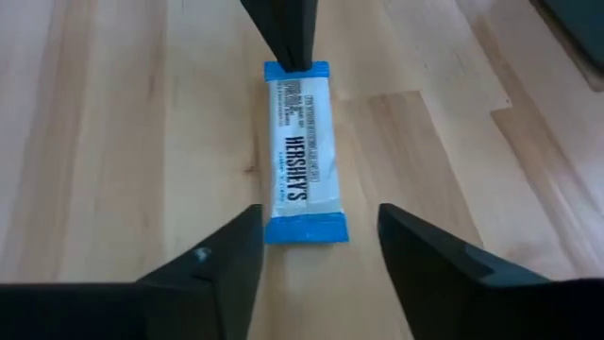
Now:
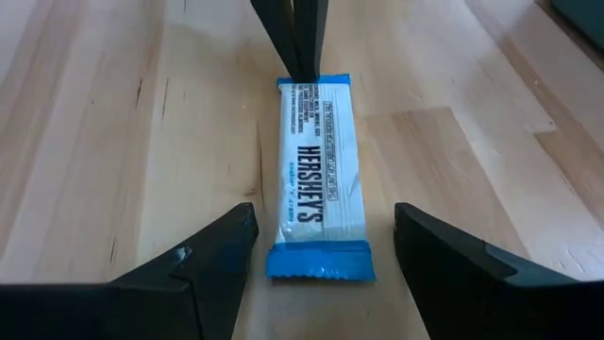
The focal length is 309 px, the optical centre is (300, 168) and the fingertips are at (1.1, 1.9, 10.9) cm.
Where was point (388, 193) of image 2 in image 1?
[361, 167]
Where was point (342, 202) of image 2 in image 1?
[322, 182]
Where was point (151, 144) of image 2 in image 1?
[168, 137]
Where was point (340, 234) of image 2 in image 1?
[321, 208]
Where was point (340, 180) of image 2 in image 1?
[320, 165]
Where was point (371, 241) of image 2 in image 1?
[345, 210]
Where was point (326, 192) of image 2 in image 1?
[309, 175]
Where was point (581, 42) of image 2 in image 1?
[547, 16]
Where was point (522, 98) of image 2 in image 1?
[485, 78]
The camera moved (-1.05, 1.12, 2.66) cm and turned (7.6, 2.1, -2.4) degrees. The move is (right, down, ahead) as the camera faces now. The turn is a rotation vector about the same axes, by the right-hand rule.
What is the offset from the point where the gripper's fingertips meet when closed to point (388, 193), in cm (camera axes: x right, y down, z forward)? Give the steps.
Same point in image 1: (361, 167)
Lens distortion: small
With the camera's turn undone = (361, 167) rotated by (-7.6, -2.1, 2.4) degrees = (349, 210)
Parallax in x = 349 − 388 = -39 px
Pixels from centre = 349 − 300 = 49 px
Depth = (focal length × move right − pixels from centre × move ahead) / parallax = (309 × (-1.05) − 49 × 2.66) / (-39) = (-324.45 − 130.34) / (-39) = -454.79 / (-39) = 11.7 cm
Right of the camera = (x − centre x) × depth / focal length = (388 − 300) × 11.7 / 309 = 3.3 cm
Down from the camera = (y − centre y) × depth / focal length = (193 − 168) × 11.7 / 309 = 0.9 cm
From the fingertips = (right, down, depth) − fingertips = (3.3, 0.9, 11.7) − (1.1, 1.9, 10.9) = (2.2, -1.0, 0.8) cm
Between the fingers? maybe
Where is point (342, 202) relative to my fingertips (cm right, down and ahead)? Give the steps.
Same point in image 1: (322, 182)
Lens distortion: small
With the camera's turn undone = (322, 182) rotated by (-7.6, -2.1, 2.4) degrees = (309, 224)
Parallax in x = 309 − 342 = -33 px
Pixels from centre = 309 − 300 = 9 px
Depth = (focal length × move right − pixels from centre × move ahead) / parallax = (309 × (-1.05) − 9 × 2.66) / (-33) = (-324.45 − 23.94) / (-33) = -348.39 / (-33) = 10.6 cm
Right of the camera = (x − centre x) × depth / focal length = (342 − 300) × 10.6 / 309 = 1.4 cm
Down from the camera = (y − centre y) × depth / focal length = (202 − 168) × 10.6 / 309 = 1.2 cm
From the fingertips = (right, down, depth) − fingertips = (1.4, 1.2, 10.6) − (1.1, 1.9, 10.9) = (0.3, -0.7, -0.3) cm
Between the fingers? yes
